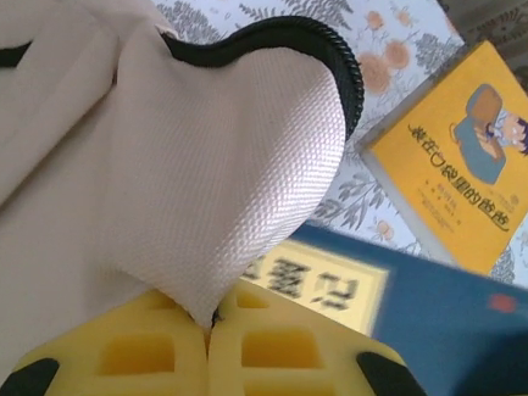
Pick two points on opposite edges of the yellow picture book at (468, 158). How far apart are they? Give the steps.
True size ≈ 14.7 cm
Endpoints: (418, 100), (521, 219)
Size in pixels = √((521 − 418)² + (219 − 100)²) = 157 px
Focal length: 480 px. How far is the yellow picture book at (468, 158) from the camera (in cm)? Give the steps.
Depth = focal length × true size ÷ size in pixels = 480 × 14.7 ÷ 157 = 44.9 cm
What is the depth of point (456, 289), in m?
0.174
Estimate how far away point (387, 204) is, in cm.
40.7
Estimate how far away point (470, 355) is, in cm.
17.1
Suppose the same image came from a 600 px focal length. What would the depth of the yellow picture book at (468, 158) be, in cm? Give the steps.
Depth = focal length × true size ÷ size in pixels = 600 × 14.7 ÷ 157 = 56.2 cm
